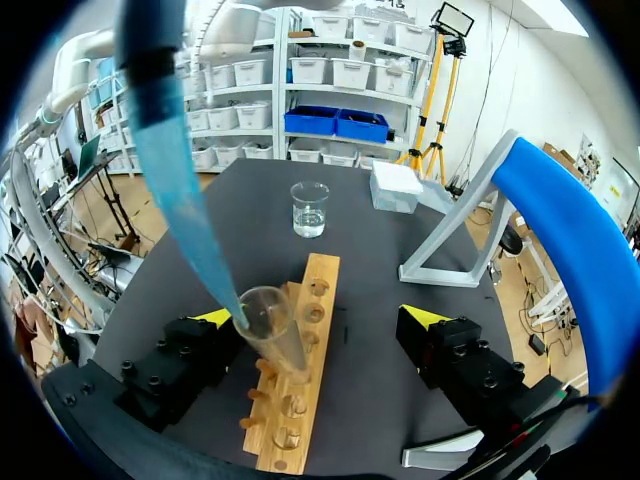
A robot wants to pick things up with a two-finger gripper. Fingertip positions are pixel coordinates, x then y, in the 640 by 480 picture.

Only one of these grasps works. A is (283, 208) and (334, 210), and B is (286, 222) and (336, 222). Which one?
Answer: A

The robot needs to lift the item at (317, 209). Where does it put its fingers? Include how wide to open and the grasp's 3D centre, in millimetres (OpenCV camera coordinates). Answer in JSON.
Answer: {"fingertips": [[285, 204], [333, 206]], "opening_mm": 84, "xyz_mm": [-26, -50, 370]}

